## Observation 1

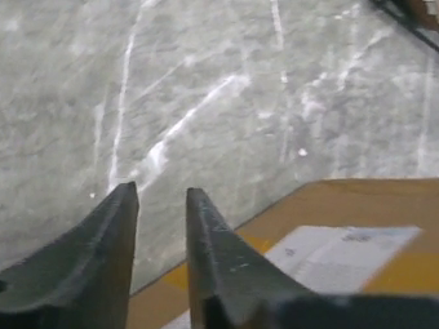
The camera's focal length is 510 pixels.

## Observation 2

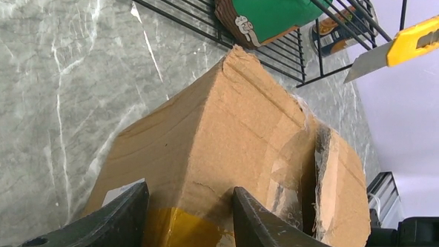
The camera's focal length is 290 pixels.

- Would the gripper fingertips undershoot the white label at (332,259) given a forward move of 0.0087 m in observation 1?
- yes
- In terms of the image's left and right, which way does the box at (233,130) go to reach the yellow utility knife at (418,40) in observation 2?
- right
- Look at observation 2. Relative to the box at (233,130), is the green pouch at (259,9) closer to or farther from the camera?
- farther
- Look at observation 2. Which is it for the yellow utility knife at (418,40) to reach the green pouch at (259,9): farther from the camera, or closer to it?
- farther
